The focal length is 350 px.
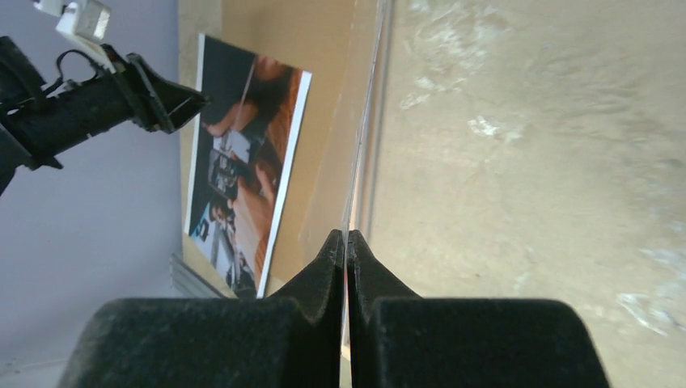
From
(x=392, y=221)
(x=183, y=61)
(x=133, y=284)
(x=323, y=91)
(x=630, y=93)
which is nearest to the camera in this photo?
(x=630, y=93)

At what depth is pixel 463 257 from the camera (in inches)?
12.74

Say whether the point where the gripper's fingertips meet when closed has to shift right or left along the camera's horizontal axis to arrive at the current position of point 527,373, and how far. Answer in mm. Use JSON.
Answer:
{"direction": "right", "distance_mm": 17}

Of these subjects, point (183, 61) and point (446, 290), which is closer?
point (446, 290)

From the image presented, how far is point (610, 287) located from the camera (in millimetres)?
249

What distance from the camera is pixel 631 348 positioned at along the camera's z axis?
0.245m

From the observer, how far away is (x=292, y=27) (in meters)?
0.437

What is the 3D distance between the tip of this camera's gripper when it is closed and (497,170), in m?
0.195

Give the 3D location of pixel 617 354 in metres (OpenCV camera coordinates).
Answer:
(0.194, 0.112, 0.251)

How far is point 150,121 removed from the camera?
44.6cm

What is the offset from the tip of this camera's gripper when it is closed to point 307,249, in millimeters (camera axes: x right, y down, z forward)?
(-55, 51, 322)

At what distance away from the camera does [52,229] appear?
63.2 centimetres

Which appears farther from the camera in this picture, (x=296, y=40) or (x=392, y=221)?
(x=296, y=40)

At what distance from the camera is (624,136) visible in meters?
0.234

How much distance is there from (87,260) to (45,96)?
0.428m

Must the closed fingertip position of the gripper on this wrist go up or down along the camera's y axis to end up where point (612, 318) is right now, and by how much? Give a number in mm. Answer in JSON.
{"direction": "down", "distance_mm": 71}

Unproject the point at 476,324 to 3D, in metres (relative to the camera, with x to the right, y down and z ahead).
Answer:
(0.012, 0.012, 0.032)

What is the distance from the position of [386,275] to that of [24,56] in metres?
0.471

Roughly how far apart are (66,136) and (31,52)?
0.986ft

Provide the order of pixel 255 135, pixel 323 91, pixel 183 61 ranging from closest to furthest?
1. pixel 323 91
2. pixel 255 135
3. pixel 183 61

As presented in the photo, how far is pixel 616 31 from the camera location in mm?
230

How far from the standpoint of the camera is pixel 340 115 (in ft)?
1.329

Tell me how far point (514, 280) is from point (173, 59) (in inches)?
29.04

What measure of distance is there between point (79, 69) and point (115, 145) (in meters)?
0.141

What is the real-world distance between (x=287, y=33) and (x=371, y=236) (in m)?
0.277

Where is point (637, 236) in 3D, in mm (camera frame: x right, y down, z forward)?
(195, 25, 236)

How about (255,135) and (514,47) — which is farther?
(255,135)
